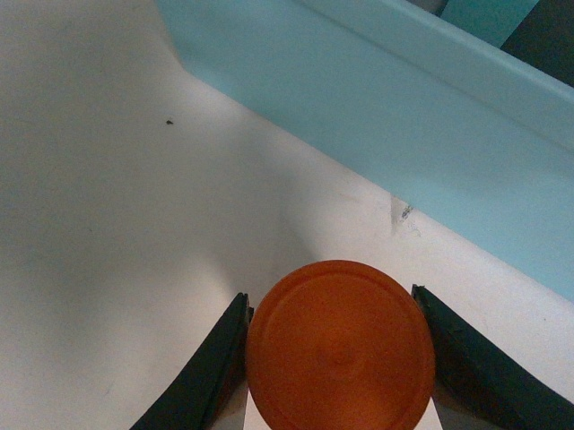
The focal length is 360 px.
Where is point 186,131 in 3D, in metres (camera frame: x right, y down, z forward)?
(-0.056, -0.049, 0.197)

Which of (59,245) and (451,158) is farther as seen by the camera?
(59,245)

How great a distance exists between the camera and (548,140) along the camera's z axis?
4.02 inches

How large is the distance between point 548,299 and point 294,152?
15.0 cm

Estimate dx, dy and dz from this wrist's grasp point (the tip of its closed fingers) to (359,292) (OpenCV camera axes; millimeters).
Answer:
(10, -4, -13)

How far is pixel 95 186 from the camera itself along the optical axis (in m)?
0.184

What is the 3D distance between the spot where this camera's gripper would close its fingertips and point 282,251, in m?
0.079

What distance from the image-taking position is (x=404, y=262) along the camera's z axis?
0.180 meters

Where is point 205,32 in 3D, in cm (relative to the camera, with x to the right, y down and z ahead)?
(-3.7, -8.4, 16.0)

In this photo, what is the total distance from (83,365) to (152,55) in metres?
0.173

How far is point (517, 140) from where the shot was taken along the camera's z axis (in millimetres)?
109

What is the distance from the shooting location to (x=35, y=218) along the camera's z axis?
0.178 metres

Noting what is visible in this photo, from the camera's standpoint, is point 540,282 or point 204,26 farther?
point 540,282

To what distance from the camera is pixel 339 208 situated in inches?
7.36

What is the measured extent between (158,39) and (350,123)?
0.141 meters

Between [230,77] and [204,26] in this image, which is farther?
[230,77]

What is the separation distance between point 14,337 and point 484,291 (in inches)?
8.78

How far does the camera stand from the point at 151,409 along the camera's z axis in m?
0.062

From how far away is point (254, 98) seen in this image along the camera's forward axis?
18.7 centimetres

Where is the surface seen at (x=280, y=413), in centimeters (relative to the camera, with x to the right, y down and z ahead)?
(-0.2, 4.3, 7.8)

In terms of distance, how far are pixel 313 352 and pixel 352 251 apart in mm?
102

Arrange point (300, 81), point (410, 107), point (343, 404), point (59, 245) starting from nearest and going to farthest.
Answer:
point (343, 404), point (410, 107), point (300, 81), point (59, 245)

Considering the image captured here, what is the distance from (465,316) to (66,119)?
235 millimetres

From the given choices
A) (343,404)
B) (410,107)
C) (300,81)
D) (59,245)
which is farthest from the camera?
(59,245)

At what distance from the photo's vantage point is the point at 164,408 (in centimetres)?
6.2

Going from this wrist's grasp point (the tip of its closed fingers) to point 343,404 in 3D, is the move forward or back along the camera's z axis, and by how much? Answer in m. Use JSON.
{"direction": "back", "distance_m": 0.021}

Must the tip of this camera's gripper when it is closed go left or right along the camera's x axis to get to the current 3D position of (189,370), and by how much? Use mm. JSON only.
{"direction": "left", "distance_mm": 27}
